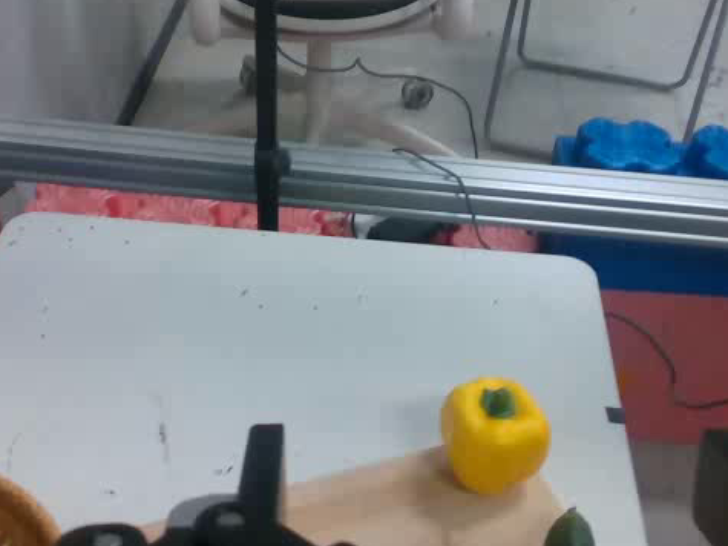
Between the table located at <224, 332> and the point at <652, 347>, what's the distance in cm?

~90.9 centimetres

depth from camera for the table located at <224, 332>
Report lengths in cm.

Looks like 73.6 centimetres.

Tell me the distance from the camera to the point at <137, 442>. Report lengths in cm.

Looks like 64.9 centimetres.

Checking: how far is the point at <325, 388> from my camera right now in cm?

Roughly 69.5 centimetres from the viewpoint.

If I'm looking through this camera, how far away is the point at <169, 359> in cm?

I'd say 71.0 centimetres.

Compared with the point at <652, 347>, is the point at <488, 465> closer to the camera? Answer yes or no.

Yes.

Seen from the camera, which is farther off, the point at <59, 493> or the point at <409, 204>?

The point at <409, 204>.

